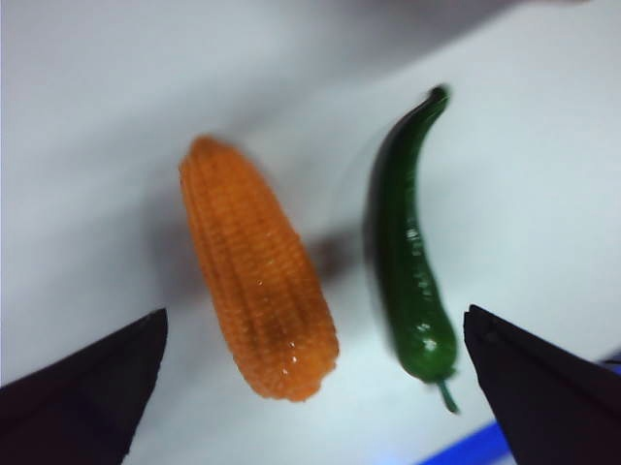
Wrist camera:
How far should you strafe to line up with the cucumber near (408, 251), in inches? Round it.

2 inches to the right.

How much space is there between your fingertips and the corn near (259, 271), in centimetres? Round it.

6 centimetres.

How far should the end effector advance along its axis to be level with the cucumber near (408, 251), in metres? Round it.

0.09 metres.

